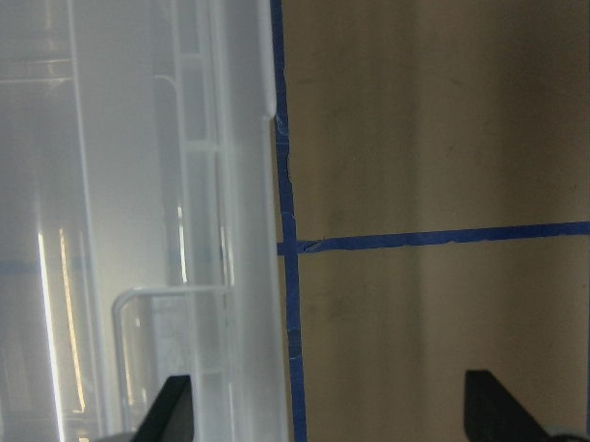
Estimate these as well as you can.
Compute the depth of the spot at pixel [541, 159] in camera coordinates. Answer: 34.0 centimeters
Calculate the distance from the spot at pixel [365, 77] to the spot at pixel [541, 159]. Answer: 14.7 centimeters
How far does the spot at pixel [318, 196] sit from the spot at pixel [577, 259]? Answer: 21.0 centimeters
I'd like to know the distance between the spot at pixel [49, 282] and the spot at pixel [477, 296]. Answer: 31.5 centimeters
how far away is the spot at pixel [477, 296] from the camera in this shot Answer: 34.8 centimeters
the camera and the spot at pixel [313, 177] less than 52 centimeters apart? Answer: yes
